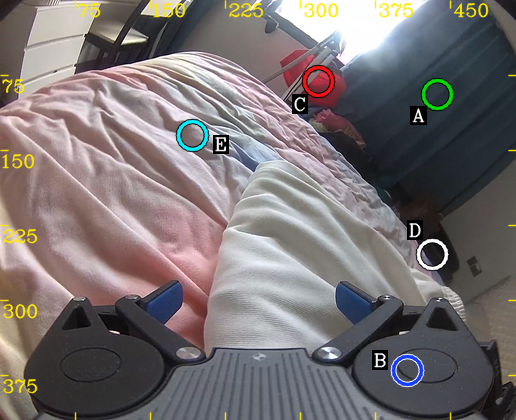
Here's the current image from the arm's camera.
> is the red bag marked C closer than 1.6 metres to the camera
Yes.
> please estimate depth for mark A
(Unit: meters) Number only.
1.201
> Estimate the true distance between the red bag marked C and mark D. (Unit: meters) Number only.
1.300
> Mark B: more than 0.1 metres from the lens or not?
No.
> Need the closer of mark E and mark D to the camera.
mark E
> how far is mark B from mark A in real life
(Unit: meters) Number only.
1.982
